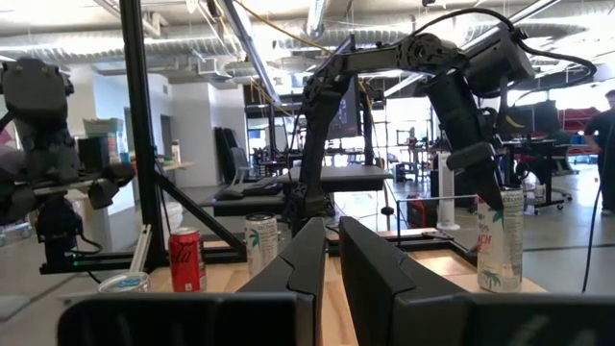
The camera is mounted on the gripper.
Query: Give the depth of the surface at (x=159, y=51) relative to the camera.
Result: Approx. 4.393 m.
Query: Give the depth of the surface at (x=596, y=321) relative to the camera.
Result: Approx. 0.036 m.
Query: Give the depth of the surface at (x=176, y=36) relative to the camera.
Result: Approx. 4.243 m.
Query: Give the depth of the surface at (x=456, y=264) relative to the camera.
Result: Approx. 0.668 m.
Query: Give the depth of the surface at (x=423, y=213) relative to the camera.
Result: Approx. 3.972 m.
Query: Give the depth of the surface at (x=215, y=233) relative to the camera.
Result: Approx. 0.748 m.
